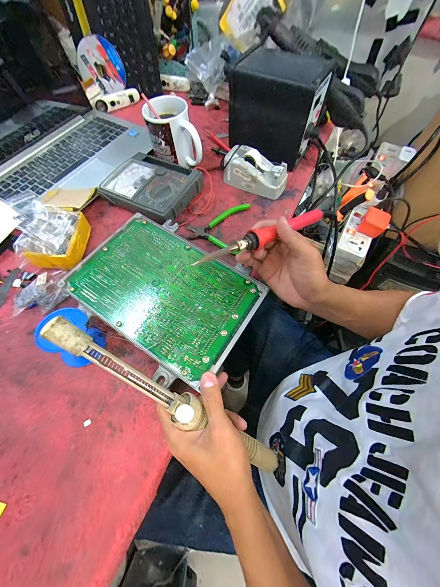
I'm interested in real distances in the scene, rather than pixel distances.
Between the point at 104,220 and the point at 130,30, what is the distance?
466 mm

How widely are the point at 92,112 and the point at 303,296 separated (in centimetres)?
67.0

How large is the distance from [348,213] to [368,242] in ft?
0.282

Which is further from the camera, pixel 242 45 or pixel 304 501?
pixel 242 45

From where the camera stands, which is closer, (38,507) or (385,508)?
(385,508)

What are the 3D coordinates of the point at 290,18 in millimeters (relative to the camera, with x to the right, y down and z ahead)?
(154, -600, 482)

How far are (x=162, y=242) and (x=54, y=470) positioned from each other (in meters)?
0.304

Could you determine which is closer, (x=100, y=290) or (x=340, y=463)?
(x=340, y=463)

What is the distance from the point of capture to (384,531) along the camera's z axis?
0.161 metres

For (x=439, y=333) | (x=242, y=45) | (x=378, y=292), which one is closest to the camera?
(x=439, y=333)

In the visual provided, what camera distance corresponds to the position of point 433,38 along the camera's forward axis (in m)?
0.482

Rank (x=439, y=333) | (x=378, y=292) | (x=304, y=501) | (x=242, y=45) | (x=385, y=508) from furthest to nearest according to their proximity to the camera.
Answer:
(x=242, y=45) > (x=378, y=292) > (x=304, y=501) > (x=439, y=333) > (x=385, y=508)

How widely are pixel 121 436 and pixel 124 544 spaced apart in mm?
93

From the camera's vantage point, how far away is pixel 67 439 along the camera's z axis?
0.835ft

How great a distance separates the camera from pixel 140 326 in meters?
0.282

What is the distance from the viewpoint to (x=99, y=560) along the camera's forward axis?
8.28 inches

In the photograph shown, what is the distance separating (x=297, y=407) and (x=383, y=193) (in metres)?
0.537

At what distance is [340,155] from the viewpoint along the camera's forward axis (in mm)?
633

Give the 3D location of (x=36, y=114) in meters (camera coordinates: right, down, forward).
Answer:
(-0.480, -0.467, 0.579)

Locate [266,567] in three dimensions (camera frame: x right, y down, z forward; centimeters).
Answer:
(4.3, 25.2, 20.4)

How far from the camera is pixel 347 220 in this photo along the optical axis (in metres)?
0.523

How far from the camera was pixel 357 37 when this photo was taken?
0.491 m

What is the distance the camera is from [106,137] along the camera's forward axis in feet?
1.651
